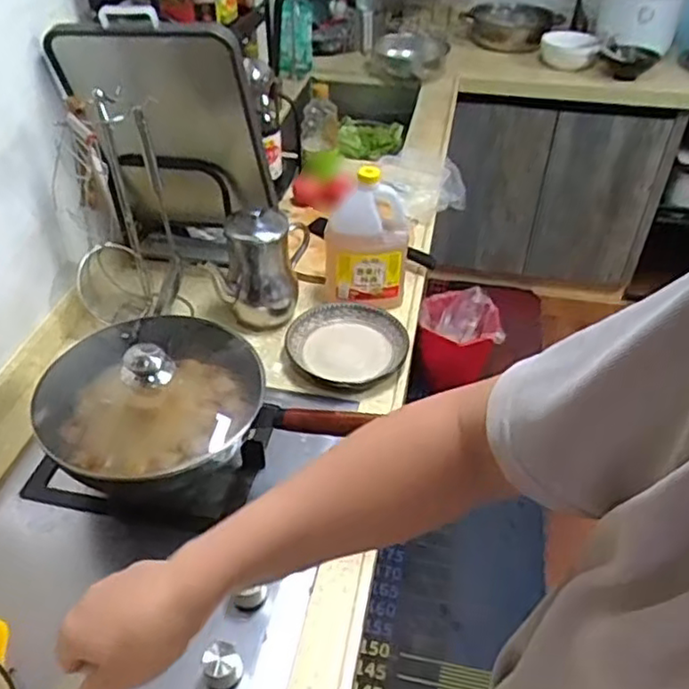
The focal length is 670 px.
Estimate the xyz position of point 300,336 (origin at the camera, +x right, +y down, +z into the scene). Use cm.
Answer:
(-7.4, -1.3, 112.1)

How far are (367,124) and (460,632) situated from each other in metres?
1.485

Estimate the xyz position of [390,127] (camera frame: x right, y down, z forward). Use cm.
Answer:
(14.1, -66.7, 206.7)

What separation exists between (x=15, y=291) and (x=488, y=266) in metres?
1.845

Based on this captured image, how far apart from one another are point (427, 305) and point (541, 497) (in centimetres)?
175.2

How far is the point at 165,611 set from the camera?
1.438 ft

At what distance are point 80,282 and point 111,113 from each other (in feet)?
1.064

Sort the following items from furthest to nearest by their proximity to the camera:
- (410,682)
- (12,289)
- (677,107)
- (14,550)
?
(677,107) > (410,682) > (12,289) > (14,550)

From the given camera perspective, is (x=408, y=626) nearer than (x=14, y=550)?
No

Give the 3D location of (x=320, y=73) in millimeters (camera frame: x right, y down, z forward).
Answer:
(-84, -935, 2315)

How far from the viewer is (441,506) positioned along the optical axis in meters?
0.462

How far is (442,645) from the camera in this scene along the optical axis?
1.533m

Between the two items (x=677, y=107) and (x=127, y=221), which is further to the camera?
(x=677, y=107)

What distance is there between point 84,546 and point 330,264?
0.571 meters

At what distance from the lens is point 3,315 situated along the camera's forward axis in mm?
1043

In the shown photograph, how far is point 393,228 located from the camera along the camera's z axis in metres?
1.120

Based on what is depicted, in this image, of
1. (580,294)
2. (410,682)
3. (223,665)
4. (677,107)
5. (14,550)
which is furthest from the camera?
(580,294)

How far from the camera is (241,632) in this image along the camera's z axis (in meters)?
0.734

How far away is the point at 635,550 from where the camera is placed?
31.1 centimetres

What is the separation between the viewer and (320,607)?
773 millimetres

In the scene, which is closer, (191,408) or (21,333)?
(191,408)

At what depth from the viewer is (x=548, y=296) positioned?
2.456 m

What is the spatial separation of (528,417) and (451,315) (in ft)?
5.230
